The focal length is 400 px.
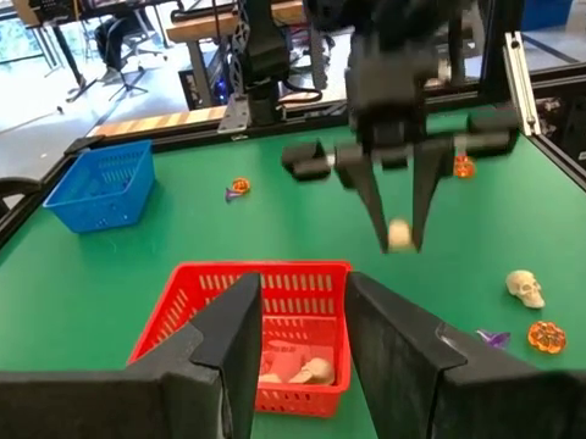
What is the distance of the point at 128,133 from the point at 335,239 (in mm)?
529

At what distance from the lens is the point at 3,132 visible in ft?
11.198

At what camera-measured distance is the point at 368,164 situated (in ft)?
1.086

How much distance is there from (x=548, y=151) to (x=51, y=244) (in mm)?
647

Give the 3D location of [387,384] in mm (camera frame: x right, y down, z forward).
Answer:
(18, 32, 78)

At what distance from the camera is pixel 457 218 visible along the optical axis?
0.436m

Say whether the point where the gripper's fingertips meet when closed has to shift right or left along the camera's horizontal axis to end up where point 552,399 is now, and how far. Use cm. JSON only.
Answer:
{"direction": "right", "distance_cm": 2.2}

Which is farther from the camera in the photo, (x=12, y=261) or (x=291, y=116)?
(x=291, y=116)

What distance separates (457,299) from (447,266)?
0.041 metres

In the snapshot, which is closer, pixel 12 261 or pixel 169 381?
pixel 169 381

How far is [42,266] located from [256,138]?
377 millimetres

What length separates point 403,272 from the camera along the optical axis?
38.3 cm

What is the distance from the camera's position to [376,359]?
8.3 cm

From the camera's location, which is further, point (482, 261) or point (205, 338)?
point (482, 261)

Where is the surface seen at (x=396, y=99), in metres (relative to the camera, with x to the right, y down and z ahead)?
(0.073, -0.086, 0.287)

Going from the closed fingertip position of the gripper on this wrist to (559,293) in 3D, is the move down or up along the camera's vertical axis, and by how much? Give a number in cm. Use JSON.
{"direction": "down", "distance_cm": 4.2}

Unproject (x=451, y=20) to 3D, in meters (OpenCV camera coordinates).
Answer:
(0.111, -0.141, 0.286)

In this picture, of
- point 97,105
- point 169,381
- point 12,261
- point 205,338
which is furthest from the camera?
point 97,105

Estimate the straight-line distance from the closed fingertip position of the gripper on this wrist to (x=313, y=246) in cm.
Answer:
32.0

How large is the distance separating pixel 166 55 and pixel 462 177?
4.033 m

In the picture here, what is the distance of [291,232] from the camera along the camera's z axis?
453 mm

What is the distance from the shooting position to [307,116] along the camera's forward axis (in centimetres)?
67.1

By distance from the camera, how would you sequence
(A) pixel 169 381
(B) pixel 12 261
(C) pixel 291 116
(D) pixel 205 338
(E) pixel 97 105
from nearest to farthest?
(A) pixel 169 381 < (D) pixel 205 338 < (B) pixel 12 261 < (C) pixel 291 116 < (E) pixel 97 105

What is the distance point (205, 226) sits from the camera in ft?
1.591

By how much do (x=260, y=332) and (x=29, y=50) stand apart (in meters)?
4.856

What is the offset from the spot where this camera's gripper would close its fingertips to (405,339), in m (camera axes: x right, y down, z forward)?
(0.017, 0.001, -0.040)

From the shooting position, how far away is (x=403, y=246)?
321 millimetres
